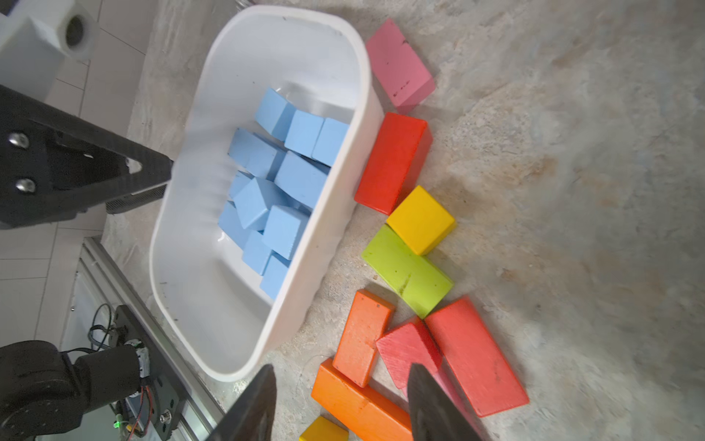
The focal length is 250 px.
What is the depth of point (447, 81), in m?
0.179
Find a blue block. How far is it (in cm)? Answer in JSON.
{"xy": [275, 112], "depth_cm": 21.2}
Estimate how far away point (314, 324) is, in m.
0.224
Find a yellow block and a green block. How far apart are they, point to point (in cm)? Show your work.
Yellow block: pixel (422, 222), depth ≈ 15.4 cm
Green block: pixel (417, 280), depth ≈ 16.8 cm
Difference across the image ≈ 3.6 cm
Depth difference = 16.8 − 15.4 = 1.4 cm
Straight-line distance = √(difference across the image² + depth difference²) = √(3.6² + 1.4²) = 3.9 cm
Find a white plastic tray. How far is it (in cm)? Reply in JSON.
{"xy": [297, 51], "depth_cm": 20.0}
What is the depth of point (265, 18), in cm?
17.9
